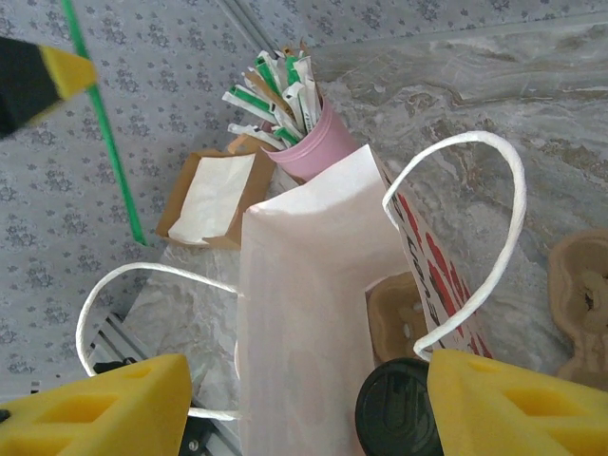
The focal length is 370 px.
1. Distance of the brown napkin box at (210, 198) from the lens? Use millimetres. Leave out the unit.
752
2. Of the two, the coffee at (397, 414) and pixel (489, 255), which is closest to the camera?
coffee at (397, 414)
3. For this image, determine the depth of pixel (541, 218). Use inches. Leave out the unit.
16.6
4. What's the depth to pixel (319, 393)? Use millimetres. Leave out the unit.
295
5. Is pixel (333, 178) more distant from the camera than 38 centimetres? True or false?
False
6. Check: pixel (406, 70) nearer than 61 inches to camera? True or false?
True
